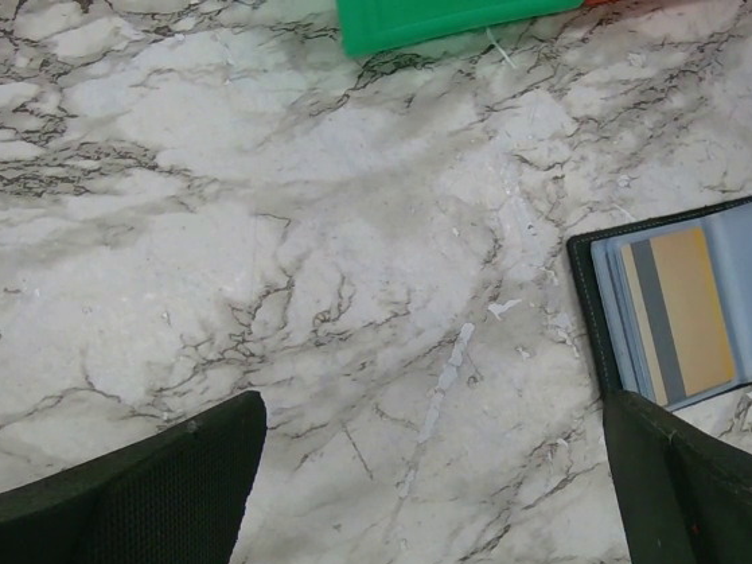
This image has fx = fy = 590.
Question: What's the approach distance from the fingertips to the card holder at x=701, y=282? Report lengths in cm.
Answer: 13.8 cm from the fingertips.

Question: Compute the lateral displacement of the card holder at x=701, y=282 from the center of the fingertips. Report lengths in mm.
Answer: Something like 137 mm to the right.

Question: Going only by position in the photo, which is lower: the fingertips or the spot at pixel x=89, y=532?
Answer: In the photo, the spot at pixel x=89, y=532 appears lower than the fingertips.

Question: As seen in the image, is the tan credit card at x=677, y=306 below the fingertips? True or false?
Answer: False.

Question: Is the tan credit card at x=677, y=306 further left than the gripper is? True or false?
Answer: false

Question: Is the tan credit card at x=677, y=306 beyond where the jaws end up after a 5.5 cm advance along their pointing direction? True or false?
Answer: true

